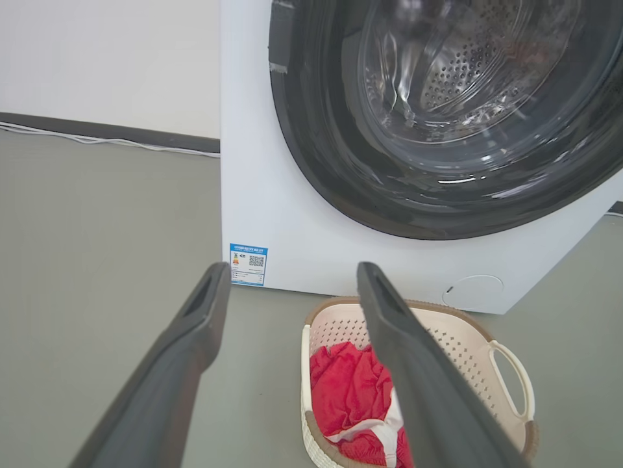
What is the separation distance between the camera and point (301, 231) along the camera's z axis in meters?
0.533

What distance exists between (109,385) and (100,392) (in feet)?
0.051

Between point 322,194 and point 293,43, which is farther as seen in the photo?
point 322,194

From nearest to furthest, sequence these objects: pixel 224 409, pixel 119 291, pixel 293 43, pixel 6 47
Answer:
pixel 293 43 → pixel 224 409 → pixel 119 291 → pixel 6 47

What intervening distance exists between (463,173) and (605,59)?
0.641ft

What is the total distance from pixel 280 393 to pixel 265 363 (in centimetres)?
5.5

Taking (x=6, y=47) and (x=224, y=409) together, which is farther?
(x=6, y=47)

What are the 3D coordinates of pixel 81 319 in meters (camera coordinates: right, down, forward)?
(-0.420, 0.156, 0.554)

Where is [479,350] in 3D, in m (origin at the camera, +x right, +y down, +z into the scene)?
(0.259, 0.179, 0.499)

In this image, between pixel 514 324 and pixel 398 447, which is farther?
pixel 514 324

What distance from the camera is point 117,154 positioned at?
938 millimetres

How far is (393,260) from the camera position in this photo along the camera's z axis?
576mm

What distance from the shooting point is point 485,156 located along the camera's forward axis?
44.6cm

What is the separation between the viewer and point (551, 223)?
504 mm

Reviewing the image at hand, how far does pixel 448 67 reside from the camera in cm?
38.7

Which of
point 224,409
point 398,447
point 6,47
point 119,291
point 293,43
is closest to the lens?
point 293,43

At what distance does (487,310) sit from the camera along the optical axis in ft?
2.229

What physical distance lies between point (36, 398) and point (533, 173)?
79.5cm

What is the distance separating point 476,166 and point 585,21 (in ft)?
0.638

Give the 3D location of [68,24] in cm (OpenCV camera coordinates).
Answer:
(-66.5, -57.3, 78.9)

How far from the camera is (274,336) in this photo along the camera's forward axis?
1.926ft

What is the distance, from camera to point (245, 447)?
0.455 meters

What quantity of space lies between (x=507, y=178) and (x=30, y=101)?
133.0 centimetres
